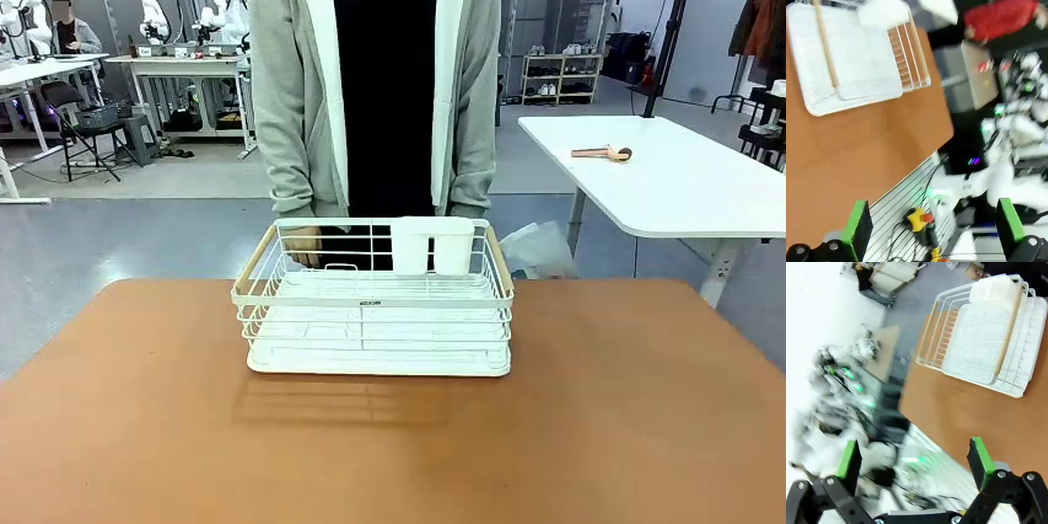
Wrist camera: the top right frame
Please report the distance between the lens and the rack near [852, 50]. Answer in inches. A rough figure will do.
26 in
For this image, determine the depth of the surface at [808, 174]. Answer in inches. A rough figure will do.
19 in
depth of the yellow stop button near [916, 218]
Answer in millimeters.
877 mm
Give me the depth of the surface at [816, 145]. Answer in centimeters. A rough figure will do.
51 cm
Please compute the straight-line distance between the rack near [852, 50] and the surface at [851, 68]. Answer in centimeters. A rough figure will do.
6 cm
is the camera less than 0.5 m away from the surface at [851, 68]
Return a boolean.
false
